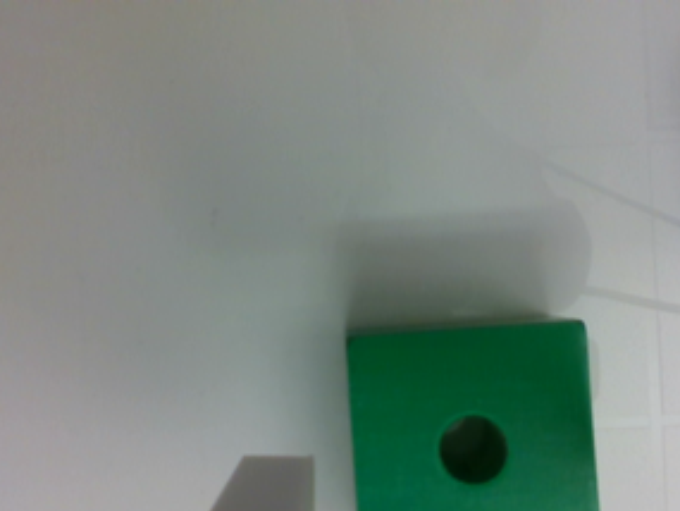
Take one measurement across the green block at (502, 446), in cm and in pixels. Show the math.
Actual size ≈ 5.8 cm
Opposite edges: (356, 456), (592, 440)
Size in the image = √((592 - 356)² + (456 - 440)²) = 237 px
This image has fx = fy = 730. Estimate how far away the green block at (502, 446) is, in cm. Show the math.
Distance = focal length · actual size / size in the image = 730 · 5.8 / 237 = 17.9 cm
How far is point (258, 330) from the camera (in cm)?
21.0
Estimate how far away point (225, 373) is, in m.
0.210
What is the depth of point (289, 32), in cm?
20.9
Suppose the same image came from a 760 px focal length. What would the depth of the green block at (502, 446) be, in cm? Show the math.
Distance = focal length · actual size / size in the image = 760 · 5.8 / 237 = 18.6 cm
